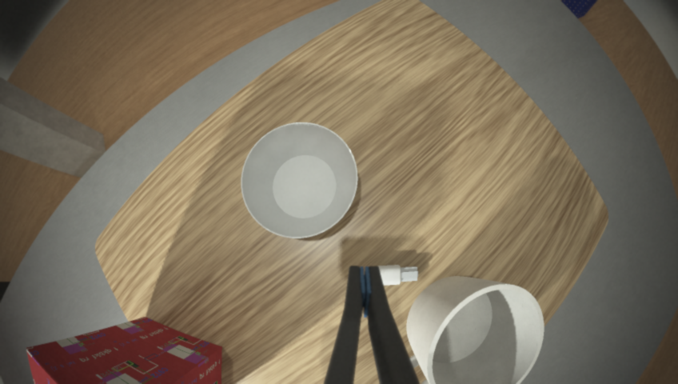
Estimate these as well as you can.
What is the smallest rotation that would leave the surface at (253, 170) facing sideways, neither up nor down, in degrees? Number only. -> 26
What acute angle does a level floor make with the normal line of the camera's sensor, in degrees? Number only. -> 79
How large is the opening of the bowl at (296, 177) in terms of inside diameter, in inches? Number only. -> 3
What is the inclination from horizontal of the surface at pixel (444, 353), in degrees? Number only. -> 0
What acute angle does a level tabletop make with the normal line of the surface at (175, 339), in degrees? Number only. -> 0
